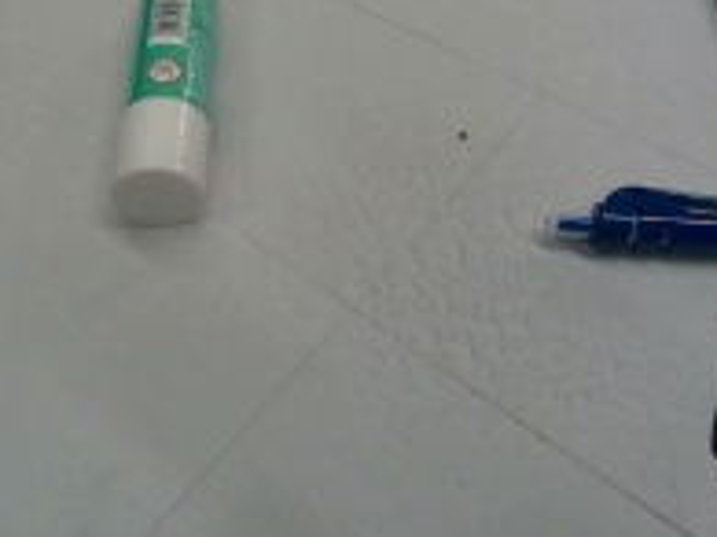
Q: From the camera's point of view, is pixel column 332, row 535 more than 30 centimeters away?
[A] No
[B] Yes
A: A
Q: Estimate depth: pixel column 428, row 16.
[A] 57.7 centimeters
[B] 26.6 centimeters
A: B
Q: 40 centimeters — is the green-and-white glue stick at column 163, row 79 closer than that to the camera?
[A] Yes
[B] No
A: A
Q: How far would I have to move to get from pixel column 340, row 318 to the green-and-white glue stick at column 163, row 79 in a straight line?
[A] 2.4 centimeters
[B] 4.5 centimeters
[C] 15.6 centimeters
[D] 8.3 centimeters
A: D
Q: Pixel column 660, row 435 is how far from the camera?
[A] 112.6 centimeters
[B] 34.5 centimeters
[C] 62.3 centimeters
[D] 19.1 centimeters
A: D
